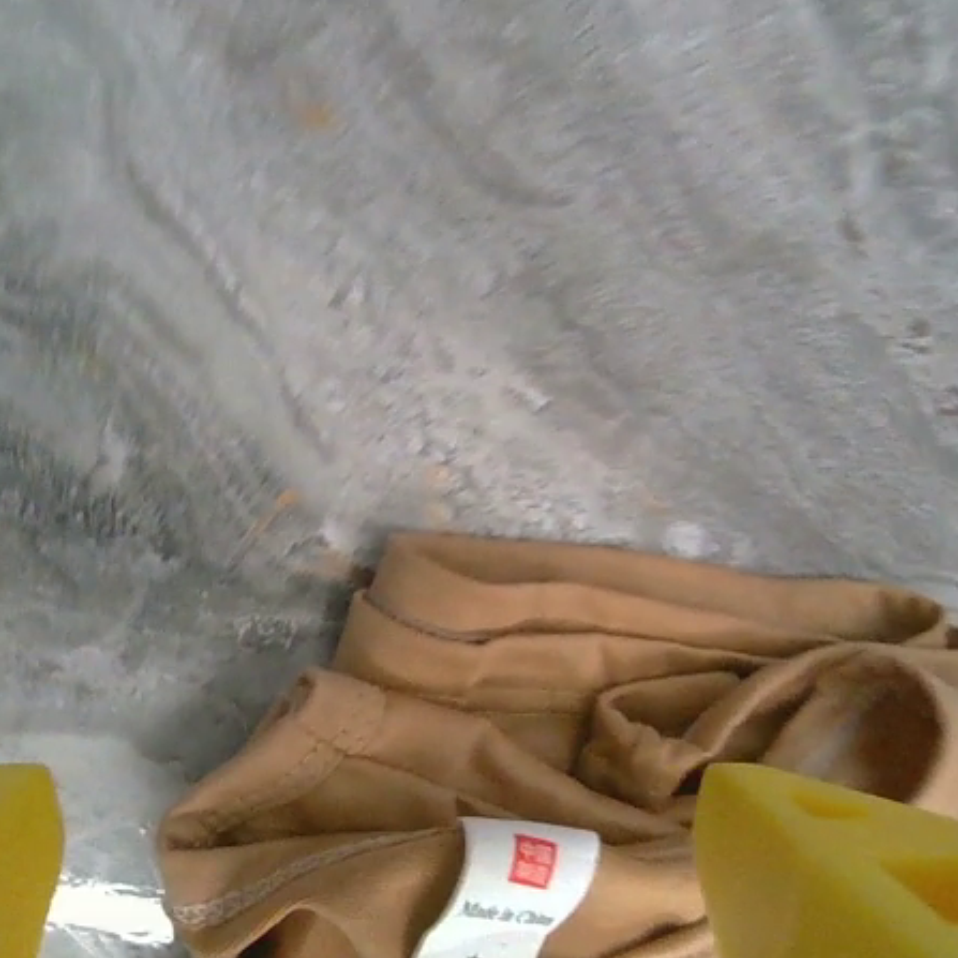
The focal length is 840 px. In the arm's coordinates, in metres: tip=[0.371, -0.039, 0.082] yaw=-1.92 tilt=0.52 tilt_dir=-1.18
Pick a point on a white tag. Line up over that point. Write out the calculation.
White tag: at (528, 875)
Where the gripper would land: (238, 656)
Offset right in the image ≈ 0.038 m
Offset up in the image ≈ -0.032 m
Image right, in the arm's axes = (cos(yaw), sin(yaw)) = (cos(-1.92), sin(-1.92)) = (-0.342, -0.940)
Image up, in the arm's axes = (-sin(yaw), cos(yaw)) = (0.940, -0.342)
Move = offset right · image right + offset up · image up = 0.038 · (-0.342, -0.940) + (-0.032) · (0.940, -0.342) = (-0.043, -0.025) m
Goal = tip + move = (0.371, -0.039) + (-0.043, -0.025) = (0.328, -0.064) m
Length of the move = √((-0.043)² + (-0.025)²) = 0.050 m
Lined up already (within 0.02 m)? 0.050 ≥ 0.02, so no
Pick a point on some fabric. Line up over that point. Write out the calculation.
Fabric: at (509, 678)
Where the gripper would land: (238, 656)
Offset right in the image ≈ 0.051 m
Offset up in the image ≈ -0.008 m
Image right, in the arm's axes = (cos(yaw), sin(yaw)) = (cos(-1.92), sin(-1.92)) = (-0.342, -0.940)
Image up, in the arm's axes = (-sin(yaw), cos(yaw)) = (0.940, -0.342)
Move = offset right · image right + offset up · image up = 0.051 · (-0.342, -0.940) + (-0.008) · (0.940, -0.342) = (-0.025, -0.045) m
Goal = tip + move = (0.371, -0.039) + (-0.025, -0.045) = (0.346, -0.084) m
Length of the move = √((-0.025)² + (-0.045)²) = 0.051 m
Lined up already (within 0.02 m)? 0.051 ≥ 0.02, so no
